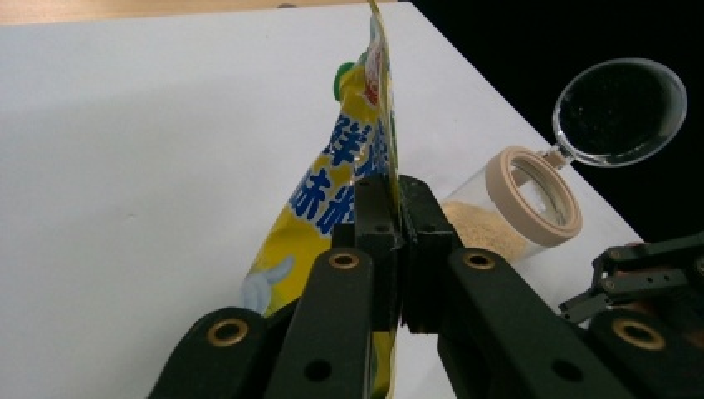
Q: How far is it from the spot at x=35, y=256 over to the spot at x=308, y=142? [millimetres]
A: 194 mm
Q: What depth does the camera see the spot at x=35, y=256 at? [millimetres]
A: 180 mm
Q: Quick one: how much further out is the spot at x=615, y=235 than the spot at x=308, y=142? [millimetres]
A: 161 mm
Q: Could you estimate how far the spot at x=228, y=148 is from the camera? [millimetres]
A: 269 mm
